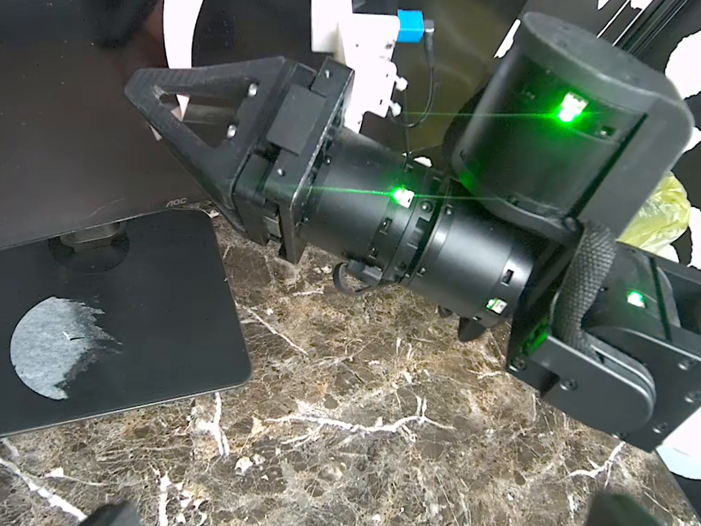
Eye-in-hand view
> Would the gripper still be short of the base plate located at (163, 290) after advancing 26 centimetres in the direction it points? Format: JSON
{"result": true}
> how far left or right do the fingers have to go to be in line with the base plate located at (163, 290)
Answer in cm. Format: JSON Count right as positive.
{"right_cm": -19.4}
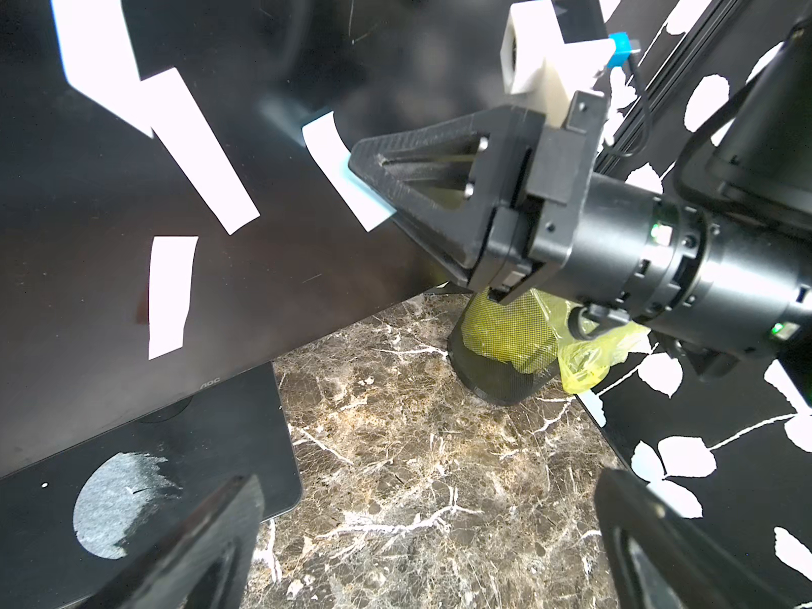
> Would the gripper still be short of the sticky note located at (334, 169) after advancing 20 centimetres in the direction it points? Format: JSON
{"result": false}
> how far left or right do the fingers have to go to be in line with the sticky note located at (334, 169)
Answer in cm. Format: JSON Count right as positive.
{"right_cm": -4.9}
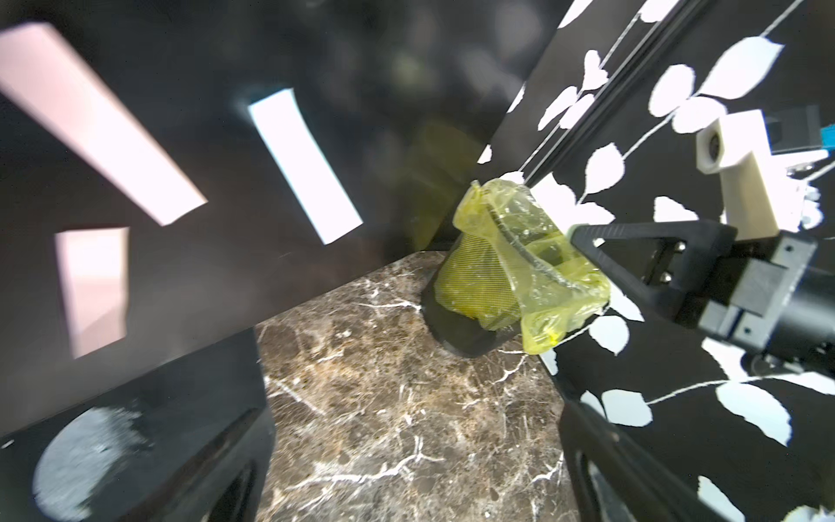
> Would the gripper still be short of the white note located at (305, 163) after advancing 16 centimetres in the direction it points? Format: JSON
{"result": false}
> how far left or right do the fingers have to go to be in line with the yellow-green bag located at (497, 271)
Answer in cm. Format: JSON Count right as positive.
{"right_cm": 13.9}
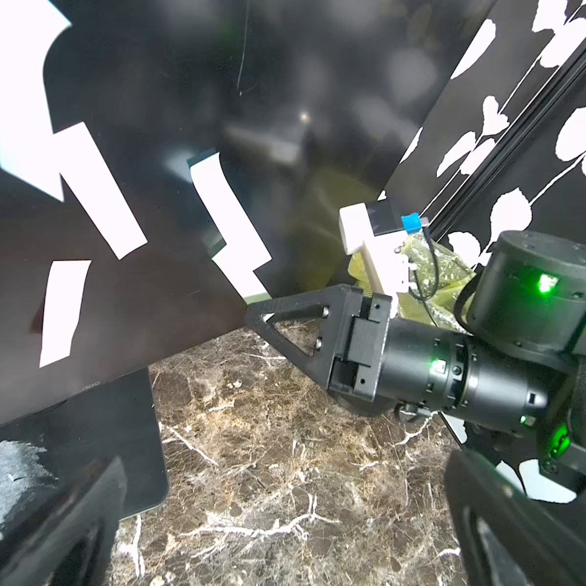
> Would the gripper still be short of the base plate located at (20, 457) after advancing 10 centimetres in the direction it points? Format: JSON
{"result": true}
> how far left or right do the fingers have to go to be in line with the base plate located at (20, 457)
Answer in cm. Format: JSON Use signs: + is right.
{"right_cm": -28.4}
